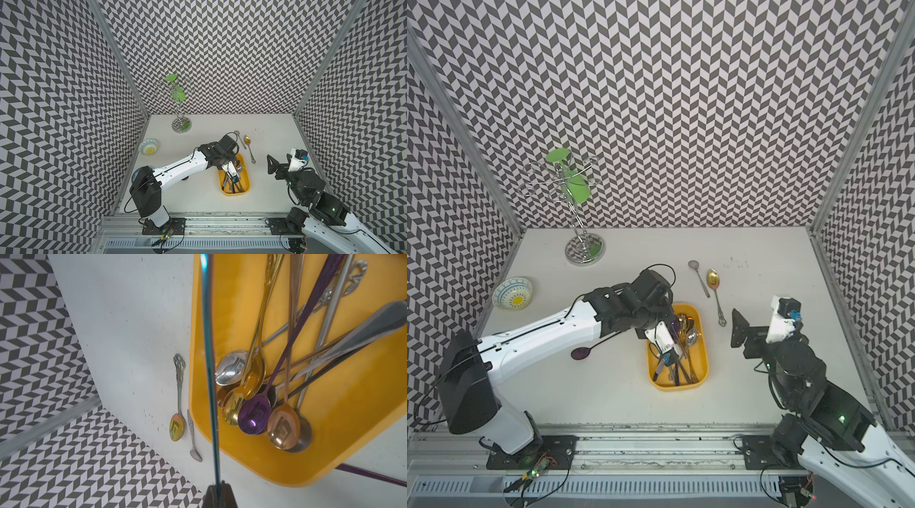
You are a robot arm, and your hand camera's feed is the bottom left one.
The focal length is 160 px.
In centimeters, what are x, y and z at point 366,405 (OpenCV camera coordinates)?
(13.2, 1.9, 12.3)

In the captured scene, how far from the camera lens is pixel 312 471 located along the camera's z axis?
152 millimetres

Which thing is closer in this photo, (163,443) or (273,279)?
(273,279)

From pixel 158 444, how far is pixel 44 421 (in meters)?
0.439

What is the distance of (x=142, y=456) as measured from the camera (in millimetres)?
566

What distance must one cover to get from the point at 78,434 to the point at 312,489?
0.706 meters

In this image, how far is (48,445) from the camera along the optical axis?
0.540 m

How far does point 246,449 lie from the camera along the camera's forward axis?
0.675 feet

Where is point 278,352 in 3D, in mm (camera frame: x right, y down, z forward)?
(85, -29, 180)

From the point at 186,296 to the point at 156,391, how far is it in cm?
23.7

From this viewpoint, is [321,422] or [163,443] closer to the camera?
[321,422]

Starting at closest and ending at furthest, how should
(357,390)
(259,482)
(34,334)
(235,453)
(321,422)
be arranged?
1. (357,390)
2. (321,422)
3. (235,453)
4. (259,482)
5. (34,334)

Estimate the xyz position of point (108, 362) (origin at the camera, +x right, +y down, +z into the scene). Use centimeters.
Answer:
(-27.2, -4.4, 48.3)

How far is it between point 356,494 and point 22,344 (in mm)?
803

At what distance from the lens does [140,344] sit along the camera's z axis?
0.351 meters

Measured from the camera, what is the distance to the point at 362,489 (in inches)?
7.62

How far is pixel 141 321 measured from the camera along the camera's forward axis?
0.314 m

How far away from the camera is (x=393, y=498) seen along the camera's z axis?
175 mm

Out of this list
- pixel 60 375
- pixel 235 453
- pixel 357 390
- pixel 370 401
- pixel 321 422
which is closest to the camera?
pixel 370 401

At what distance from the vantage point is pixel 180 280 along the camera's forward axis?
0.226 metres

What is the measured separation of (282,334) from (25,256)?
579 mm

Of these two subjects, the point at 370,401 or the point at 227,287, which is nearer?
the point at 370,401
